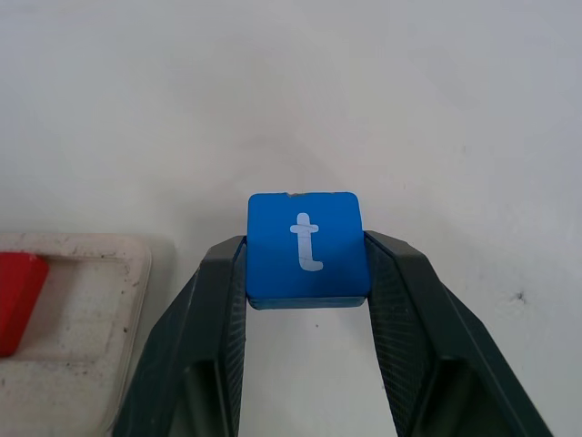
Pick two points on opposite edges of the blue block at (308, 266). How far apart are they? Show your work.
Physical span ≈ 3.2 cm
Opposite edges: (308, 193), (308, 307)
Span in pixels = 307 - 193 = 114 px
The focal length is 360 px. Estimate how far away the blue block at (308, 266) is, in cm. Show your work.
Distance from the camera = focal length · physical span / span in pixels = 360 · 3.2 / 114 = 10.1 cm
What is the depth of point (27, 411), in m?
0.10
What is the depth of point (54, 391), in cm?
10.7
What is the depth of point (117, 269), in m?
0.13
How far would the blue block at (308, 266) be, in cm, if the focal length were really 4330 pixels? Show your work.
Distance from the camera = focal length · physical span / span in pixels = 4330 · 3.2 / 114 = 121.5 cm
